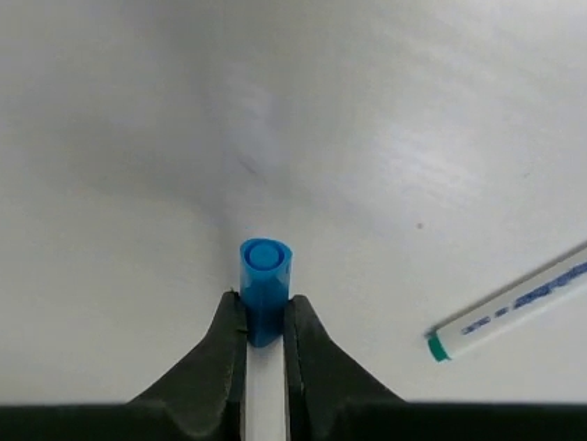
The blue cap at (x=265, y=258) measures 1.1 cm across.
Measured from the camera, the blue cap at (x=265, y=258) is 12.1 cm away.
